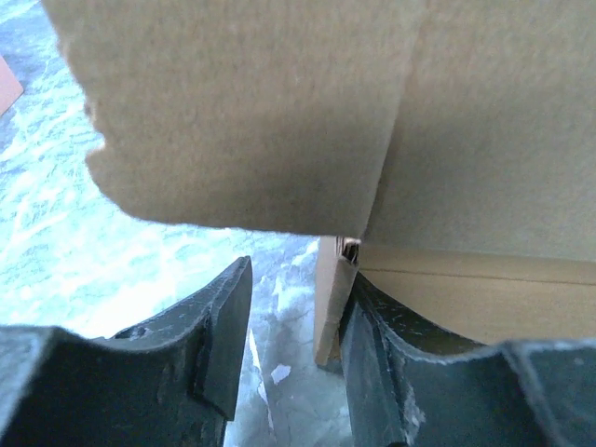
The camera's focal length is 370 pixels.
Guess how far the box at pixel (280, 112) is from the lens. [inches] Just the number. 2.2
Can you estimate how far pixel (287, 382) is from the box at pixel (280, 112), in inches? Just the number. 5.2
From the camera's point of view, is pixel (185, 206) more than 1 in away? yes
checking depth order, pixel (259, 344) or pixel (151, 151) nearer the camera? pixel (151, 151)
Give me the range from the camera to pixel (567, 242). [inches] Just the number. 3.0
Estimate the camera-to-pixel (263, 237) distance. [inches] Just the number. 7.7
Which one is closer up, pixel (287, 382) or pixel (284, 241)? pixel (287, 382)
